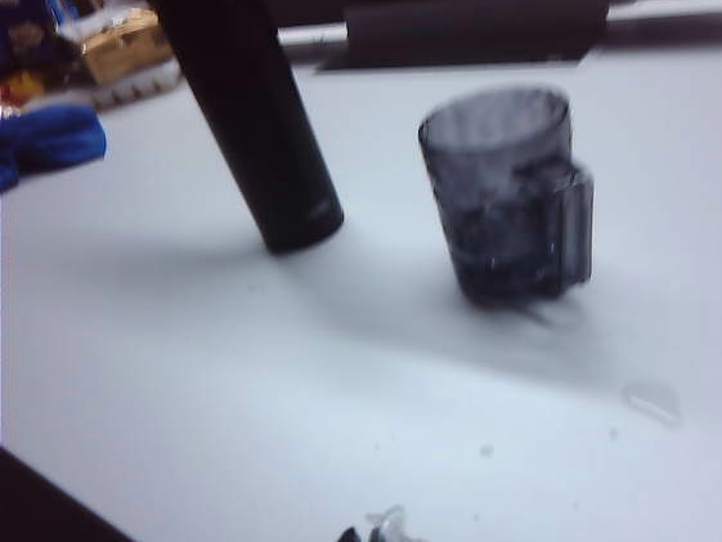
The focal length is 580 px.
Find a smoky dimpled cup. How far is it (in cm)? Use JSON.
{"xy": [512, 195], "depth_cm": 28.2}
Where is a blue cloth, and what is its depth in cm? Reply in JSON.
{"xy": [58, 137], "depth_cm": 74.6}
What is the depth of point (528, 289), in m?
0.319
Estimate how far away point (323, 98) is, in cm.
68.9
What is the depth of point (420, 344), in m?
0.320
